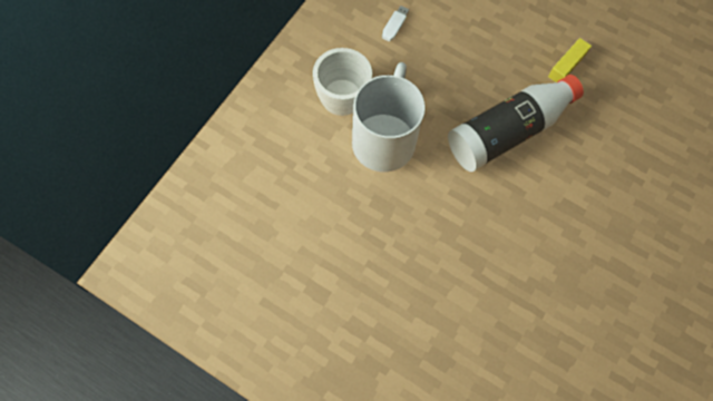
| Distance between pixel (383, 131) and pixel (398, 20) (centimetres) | 14.9 cm |
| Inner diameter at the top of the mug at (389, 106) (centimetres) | 6.9 cm |
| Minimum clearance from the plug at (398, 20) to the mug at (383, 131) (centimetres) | 7.3 cm |
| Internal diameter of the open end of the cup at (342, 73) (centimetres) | 5.5 cm |
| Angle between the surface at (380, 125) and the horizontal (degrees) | 0 degrees |
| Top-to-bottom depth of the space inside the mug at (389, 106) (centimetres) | 8.3 cm |
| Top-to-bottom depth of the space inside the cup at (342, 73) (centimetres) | 4.8 cm |
